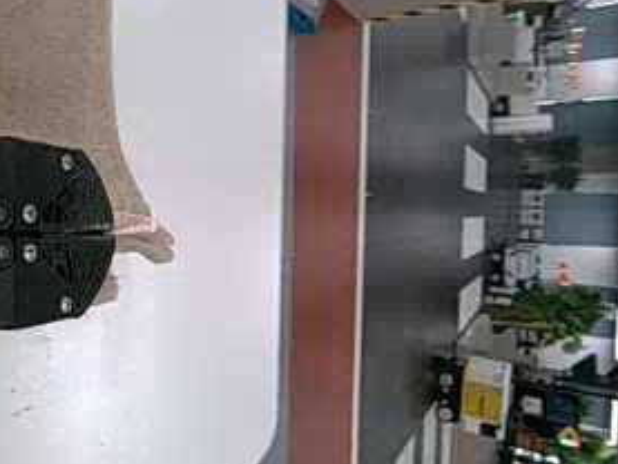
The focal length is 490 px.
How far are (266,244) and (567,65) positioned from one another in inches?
497.76

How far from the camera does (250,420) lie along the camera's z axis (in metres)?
0.449

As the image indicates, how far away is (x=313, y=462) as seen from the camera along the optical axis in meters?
2.740

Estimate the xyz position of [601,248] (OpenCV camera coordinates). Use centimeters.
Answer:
(708.4, 40.8, 1221.6)

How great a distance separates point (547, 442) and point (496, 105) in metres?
7.679

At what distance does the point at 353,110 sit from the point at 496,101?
651.0 centimetres

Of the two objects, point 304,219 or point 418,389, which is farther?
point 418,389

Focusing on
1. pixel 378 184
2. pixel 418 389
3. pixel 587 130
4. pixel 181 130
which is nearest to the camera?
pixel 181 130

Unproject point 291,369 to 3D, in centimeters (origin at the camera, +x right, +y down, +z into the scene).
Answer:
(-9.6, 70.0, 247.3)

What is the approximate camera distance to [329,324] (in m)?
2.842

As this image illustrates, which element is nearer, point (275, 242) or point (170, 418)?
point (170, 418)

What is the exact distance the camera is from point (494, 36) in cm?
634.7

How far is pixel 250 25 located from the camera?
0.420m

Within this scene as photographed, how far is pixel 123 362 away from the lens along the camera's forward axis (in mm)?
308

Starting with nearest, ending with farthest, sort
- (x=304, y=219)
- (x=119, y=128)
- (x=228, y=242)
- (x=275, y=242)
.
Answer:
(x=119, y=128) < (x=228, y=242) < (x=275, y=242) < (x=304, y=219)

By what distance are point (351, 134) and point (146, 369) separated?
2.767 metres

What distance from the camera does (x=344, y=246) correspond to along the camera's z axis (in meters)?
2.980

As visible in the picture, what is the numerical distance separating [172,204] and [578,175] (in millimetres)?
13343

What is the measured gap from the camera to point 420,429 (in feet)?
15.567

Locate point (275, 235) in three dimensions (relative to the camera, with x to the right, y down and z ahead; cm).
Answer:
(-3.4, 0.3, 47.5)

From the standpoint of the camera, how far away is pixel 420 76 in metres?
4.313

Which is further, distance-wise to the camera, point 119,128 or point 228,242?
point 228,242

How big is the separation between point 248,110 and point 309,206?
83.02 inches
